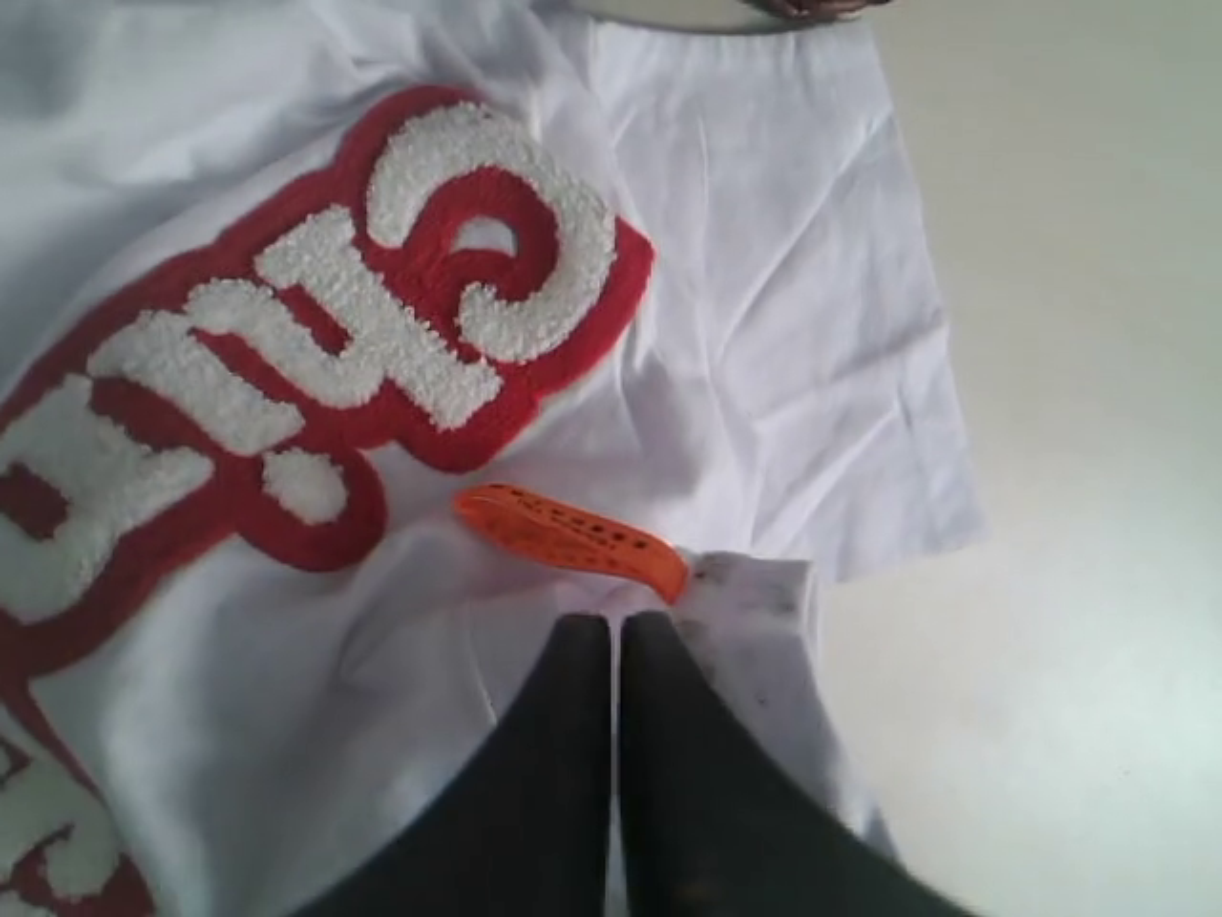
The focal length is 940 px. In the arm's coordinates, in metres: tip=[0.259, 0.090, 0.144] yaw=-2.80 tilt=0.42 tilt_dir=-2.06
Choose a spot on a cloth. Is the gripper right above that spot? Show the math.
Cloth: at (273, 715)
Spot straight below the gripper: (481, 544)
Offset right in the image ≈ -0.042 m
Offset up in the image ≈ -0.032 m
Image right, in the arm's axes = (cos(yaw), sin(yaw)) = (cos(-2.80), sin(-2.80)) = (-0.942, -0.335)
Image up, in the arm's axes = (-sin(yaw), cos(yaw)) = (0.335, -0.942)
Move = offset right × image right + offset up × image up = -0.042 × (-0.942, -0.335) + (-0.032) × (0.335, -0.942) = (0.029, 0.044) m
New position = tip + move = (0.259, 0.090) + (0.029, 0.044) = (0.288, 0.134) m
Distance to move = √(0.029² + 0.044²) = 0.053 m
Lined up (within 0.02 m)? 0.053 ≥ 0.02, so no
